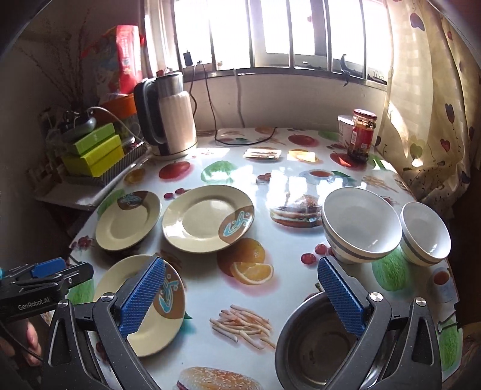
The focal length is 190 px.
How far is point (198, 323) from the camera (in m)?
0.176
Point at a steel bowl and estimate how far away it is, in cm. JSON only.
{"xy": [314, 343], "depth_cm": 14.2}
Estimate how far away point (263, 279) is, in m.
0.215
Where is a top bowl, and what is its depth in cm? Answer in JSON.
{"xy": [361, 224], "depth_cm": 21.1}
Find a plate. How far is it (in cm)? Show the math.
Location: (207, 218)
Edges: (162, 228), (253, 210)
Apparent size = sqrt((253 - 162)^2 + (228 - 210)^2) = 93 px
Physical size ≈ 14.4 cm
Distance = focal length * physical size / apparent size = 190 * 14.4 / 93 = 29.4 cm
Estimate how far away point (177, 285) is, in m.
0.202
